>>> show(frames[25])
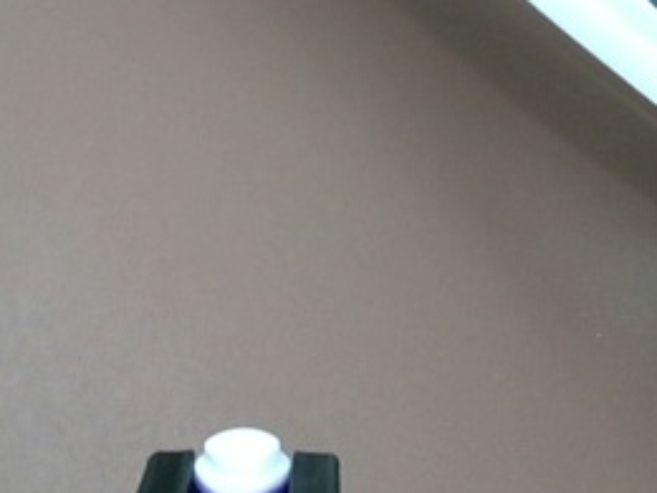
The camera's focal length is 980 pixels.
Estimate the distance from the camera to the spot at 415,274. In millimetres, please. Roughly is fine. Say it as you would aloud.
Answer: Four hundred twenty-eight millimetres.
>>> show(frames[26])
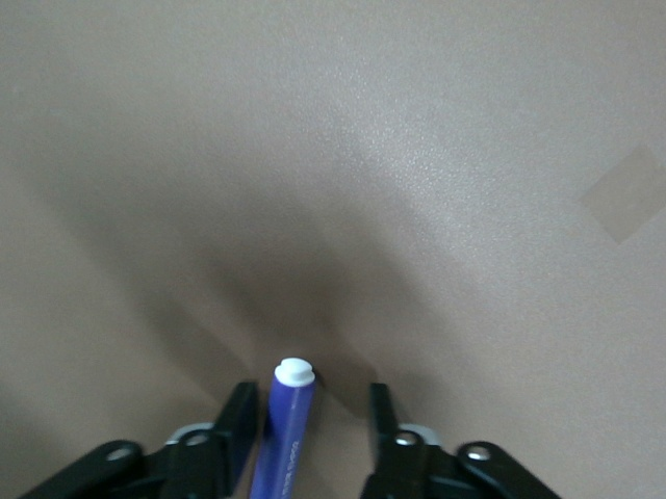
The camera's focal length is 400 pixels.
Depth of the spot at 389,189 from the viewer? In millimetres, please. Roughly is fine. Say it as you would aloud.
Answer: One hundred forty-four millimetres.
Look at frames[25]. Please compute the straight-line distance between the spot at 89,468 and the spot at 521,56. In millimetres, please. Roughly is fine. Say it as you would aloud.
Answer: Two hundred eighty-two millimetres.
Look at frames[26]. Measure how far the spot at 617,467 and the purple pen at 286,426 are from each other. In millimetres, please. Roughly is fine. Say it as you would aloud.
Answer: One hundred thirty millimetres.
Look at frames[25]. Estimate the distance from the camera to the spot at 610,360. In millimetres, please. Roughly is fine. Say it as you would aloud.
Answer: Four hundred thirty-four millimetres.
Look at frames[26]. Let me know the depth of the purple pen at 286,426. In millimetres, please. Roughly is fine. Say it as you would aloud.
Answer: One hundred forty-six millimetres.
